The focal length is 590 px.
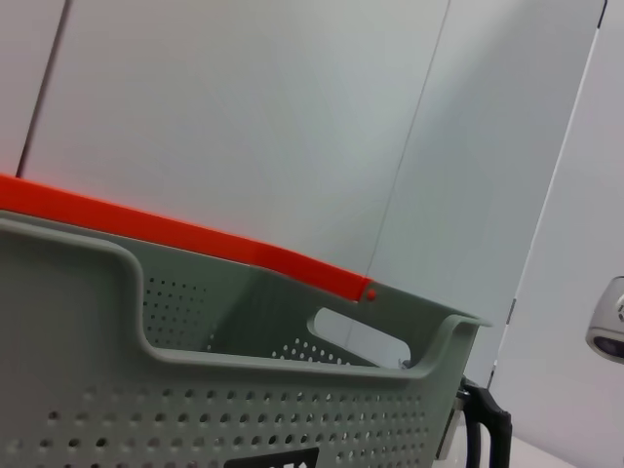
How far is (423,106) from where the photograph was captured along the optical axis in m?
0.692

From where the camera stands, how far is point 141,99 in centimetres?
46.3

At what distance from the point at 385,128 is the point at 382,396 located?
0.395 m

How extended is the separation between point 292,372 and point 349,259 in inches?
16.11

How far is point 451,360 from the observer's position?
369 millimetres

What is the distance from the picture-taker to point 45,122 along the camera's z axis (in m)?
0.421

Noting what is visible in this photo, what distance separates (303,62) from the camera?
560 mm

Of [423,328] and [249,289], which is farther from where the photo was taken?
[249,289]

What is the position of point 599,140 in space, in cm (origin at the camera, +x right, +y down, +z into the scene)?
(44.5, -14.8, 91.0)

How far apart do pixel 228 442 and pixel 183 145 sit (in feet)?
0.981

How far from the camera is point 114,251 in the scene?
197 mm

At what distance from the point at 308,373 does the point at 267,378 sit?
2.2 cm

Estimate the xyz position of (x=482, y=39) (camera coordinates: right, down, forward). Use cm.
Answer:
(21.7, -24.4, 73.5)

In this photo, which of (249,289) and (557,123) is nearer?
(249,289)

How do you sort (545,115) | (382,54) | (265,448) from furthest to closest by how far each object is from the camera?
(545,115), (382,54), (265,448)

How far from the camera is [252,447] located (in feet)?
0.877

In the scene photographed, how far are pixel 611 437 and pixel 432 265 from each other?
36.4 cm

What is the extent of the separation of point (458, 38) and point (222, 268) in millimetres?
404

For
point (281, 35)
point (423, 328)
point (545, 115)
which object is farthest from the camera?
point (545, 115)

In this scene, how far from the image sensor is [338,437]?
30.7cm

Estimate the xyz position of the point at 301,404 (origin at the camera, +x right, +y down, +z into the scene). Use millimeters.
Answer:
(-2, 79, 283)

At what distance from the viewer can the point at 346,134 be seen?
0.620 m
